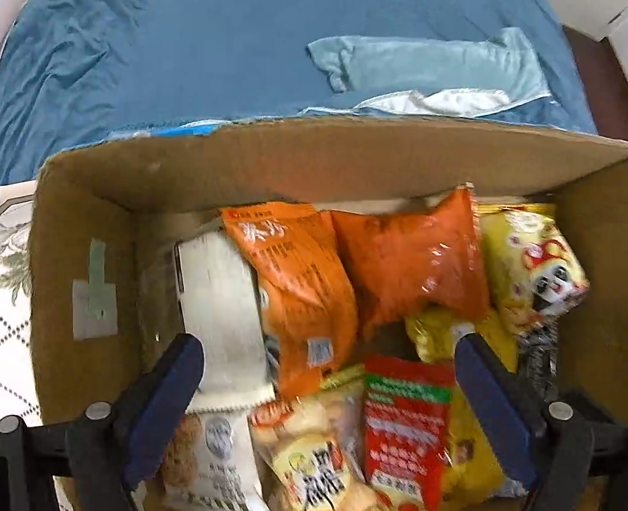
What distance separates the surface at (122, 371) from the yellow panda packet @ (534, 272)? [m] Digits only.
0.260
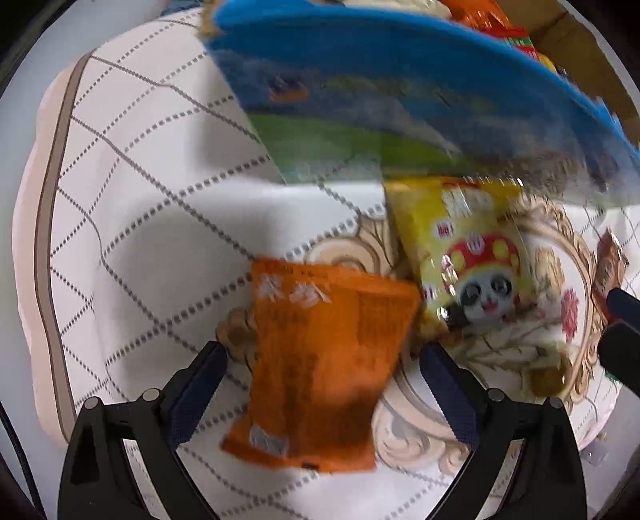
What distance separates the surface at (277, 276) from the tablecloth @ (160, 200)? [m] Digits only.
0.081
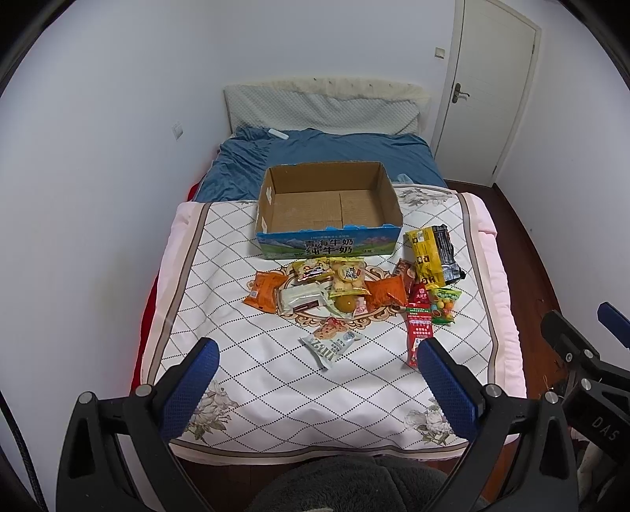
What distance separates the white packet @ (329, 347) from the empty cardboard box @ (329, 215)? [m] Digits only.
0.398
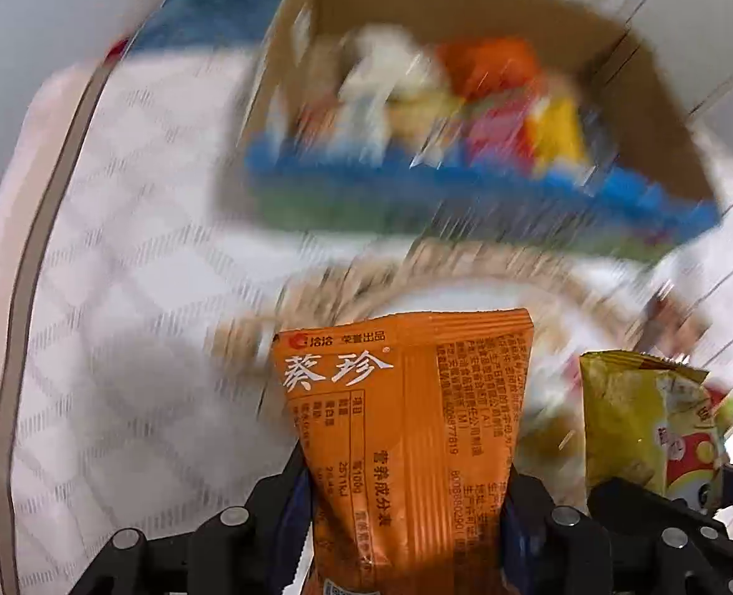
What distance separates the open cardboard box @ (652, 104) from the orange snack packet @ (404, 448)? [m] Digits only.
0.368
